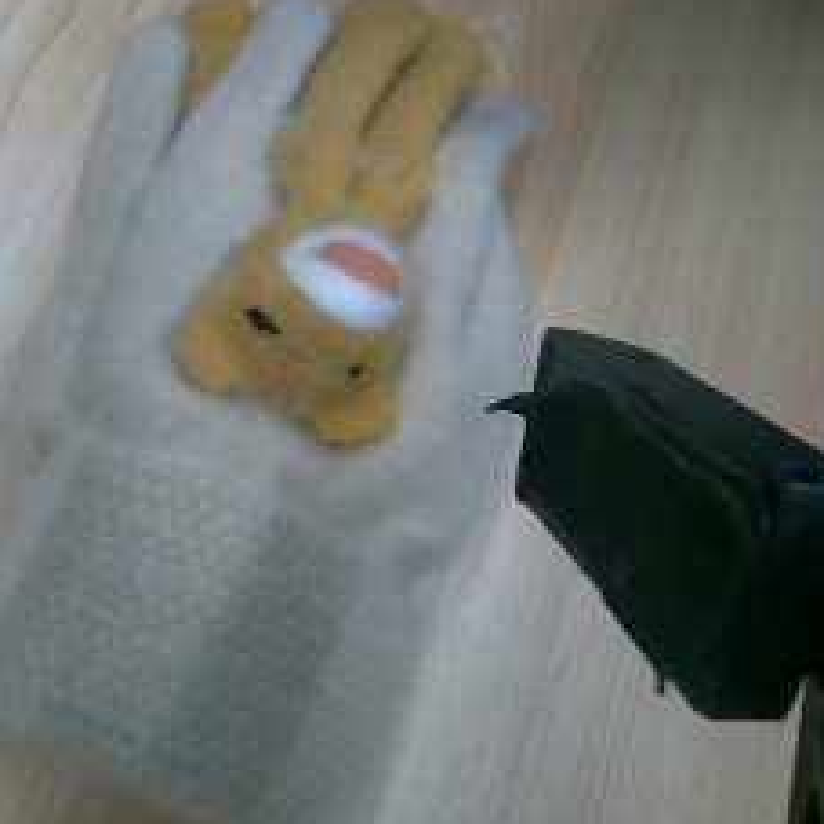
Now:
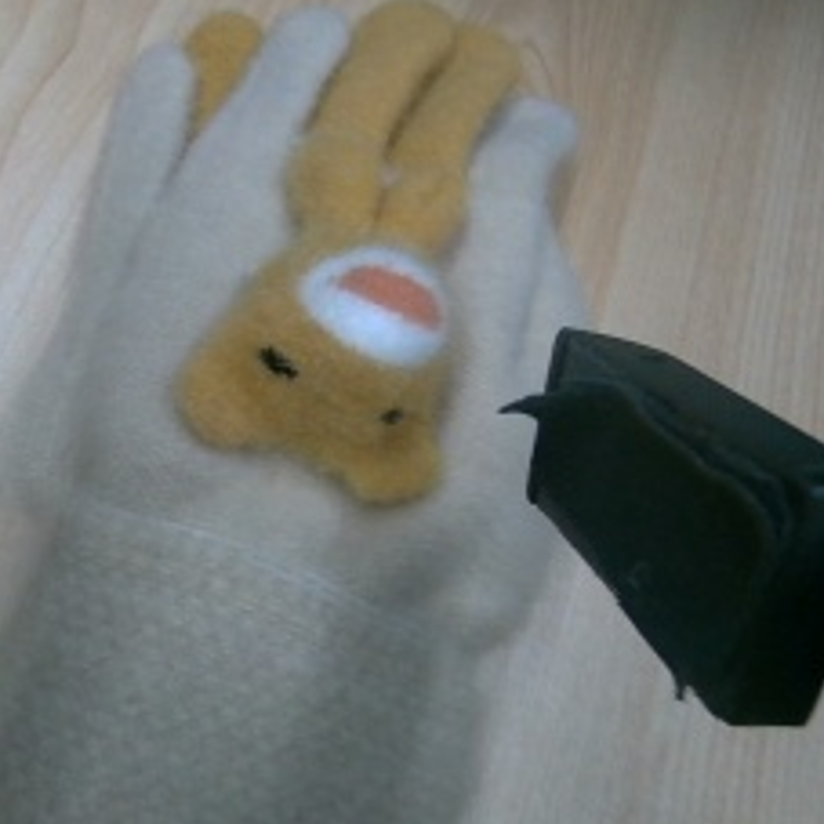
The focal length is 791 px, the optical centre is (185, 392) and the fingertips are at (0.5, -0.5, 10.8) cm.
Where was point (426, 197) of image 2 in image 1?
[395, 180]
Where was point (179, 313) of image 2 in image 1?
[176, 273]
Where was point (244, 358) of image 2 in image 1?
[232, 316]
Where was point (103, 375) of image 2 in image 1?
[106, 325]
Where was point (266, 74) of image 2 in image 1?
[256, 54]
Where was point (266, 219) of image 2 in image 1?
[254, 193]
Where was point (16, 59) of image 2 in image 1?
[20, 22]
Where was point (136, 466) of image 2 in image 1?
[136, 404]
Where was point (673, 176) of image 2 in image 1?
[614, 168]
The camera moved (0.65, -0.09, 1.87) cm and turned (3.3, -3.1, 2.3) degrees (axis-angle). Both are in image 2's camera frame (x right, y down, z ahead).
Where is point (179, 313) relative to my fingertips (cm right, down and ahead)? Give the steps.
Same point in image 1: (176, 273)
Lens distortion: small
With the camera's turn undone = (176, 273) rotated by (-3.3, 3.1, -2.3) degrees = (215, 319)
Disparity in x = 215 − 179 = 36 px
Pixels from centre = 215 − 185 = 30 px
Depth = (focal length × move right − pixels from centre × move ahead) ÷ disparity = (791 × 0.65 − 30 × 1.87) ÷ 36 = (514.15 − 56.1) ÷ 36 = 458.05 ÷ 36 = 12.7 cm
Right of the camera = (x − centre x) × depth ÷ focal length = (179 − 185) × 12.7 ÷ 791 = -0.1 cm
Down from the camera = (y − centre y) × depth ÷ focal length = (313 − 392) × 12.7 ÷ 791 = -1.3 cm
Offset = (right, down, depth) − fingertips = (-0.1, -1.3, 12.7) − (0.5, -0.5, 10.8) = (-0.6, -0.8, 1.9) cm
Between the fingers? no
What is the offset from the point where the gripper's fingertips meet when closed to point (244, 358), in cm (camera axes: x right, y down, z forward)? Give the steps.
Same point in image 1: (232, 316)
Lens distortion: small
With the camera's turn undone = (232, 316) rotated by (-3.3, 3.1, -2.3) degrees = (273, 359)
Disparity in x = 273 − 244 = 29 px
Pixels from centre = 273 − 185 = 88 px
Depth = (focal length × move right − pixels from centre × move ahead) ÷ disparity = (791 × 0.65 − 88 × 1.87) ÷ 29 = (514.15 − 164.56) ÷ 29 = 349.59 ÷ 29 = 12.1 cm
Right of the camera = (x − centre x) × depth ÷ focal length = (244 − 185) × 12.1 ÷ 791 = 0.9 cm
Down from the camera = (y − centre y) × depth ÷ focal length = (358 − 392) × 12.1 ÷ 791 = -0.5 cm
Offset = (right, down, depth) − fingertips = (0.9, -0.5, 12.1) − (0.5, -0.5, 10.8) = (0.4, 0.0, 1.3) cm
Between the fingers? maybe
